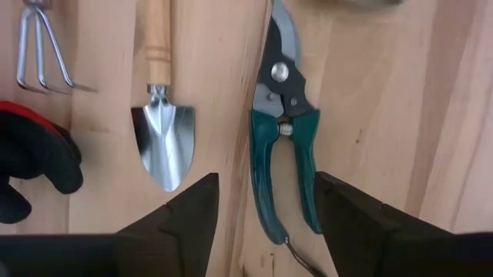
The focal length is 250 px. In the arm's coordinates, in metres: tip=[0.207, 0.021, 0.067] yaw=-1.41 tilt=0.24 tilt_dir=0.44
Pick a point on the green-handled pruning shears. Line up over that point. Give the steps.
Green-handled pruning shears: pixel (306, 142)
Spot straight below the gripper: (266, 155)
Error right in the picture ≈ 0.028 m
Error up in the picture ≈ 0.008 m
Picture right, in the arm's axes = (cos(yaw), sin(yaw)) = (cos(-1.41), sin(-1.41)) = (0.160, -0.987)
Picture up, in the arm's axes = (-sin(yaw), cos(yaw)) = (0.987, 0.160)
Move = error right * picture right + error up * picture up = 0.028 * (0.160, -0.987) + 0.008 * (0.987, 0.160) = (0.012, -0.026) m
Target = tip + move = (0.207, 0.021) + (0.012, -0.026) = (0.219, -0.005) m
Length of the move = sqrt(0.012^2 + (-0.026)^2) = 0.029 m
Lined up before the move (within 0.02 m)? 0.029 >= 0.02, so no
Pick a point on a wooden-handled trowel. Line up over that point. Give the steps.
Wooden-handled trowel: pixel (163, 115)
Spot straight below the gripper: (266, 155)
Error right in the picture ≈ -0.074 m
Error up in the picture ≈ 0.026 m
Picture right, in the arm's axes = (cos(yaw), sin(yaw)) = (cos(-1.41), sin(-1.41)) = (0.160, -0.987)
Picture up, in the arm's axes = (-sin(yaw), cos(yaw)) = (0.987, 0.160)
Move = error right * picture right + error up * picture up = -0.074 * (0.160, -0.987) + 0.026 * (0.987, 0.160) = (0.014, 0.077) m
Target = tip + move = (0.207, 0.021) + (0.014, 0.077) = (0.221, 0.098) m
Length of the move = sqrt(0.014^2 + 0.077^2) = 0.078 m
Lined up before the move (within 0.02 m)? 0.078 >= 0.02, so no
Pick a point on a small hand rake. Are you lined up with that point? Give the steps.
Small hand rake: pixel (39, 49)
Spot straight below the gripper: (266, 155)
Error right in the picture ≈ -0.152 m
Error up in the picture ≈ 0.071 m
Picture right, in the arm's axes = (cos(yaw), sin(yaw)) = (cos(-1.41), sin(-1.41)) = (0.160, -0.987)
Picture up, in the arm's axes = (-sin(yaw), cos(yaw)) = (0.987, 0.160)
Move = error right * picture right + error up * picture up = -0.152 * (0.160, -0.987) + 0.071 * (0.987, 0.160) = (0.046, 0.161) m
Target = tip + move = (0.207, 0.021) + (0.046, 0.161) = (0.253, 0.182) m
Length of the move = sqrt(0.046^2 + 0.161^2) = 0.167 m
Lined up (within 0.02 m)? 0.167 >= 0.02, so no
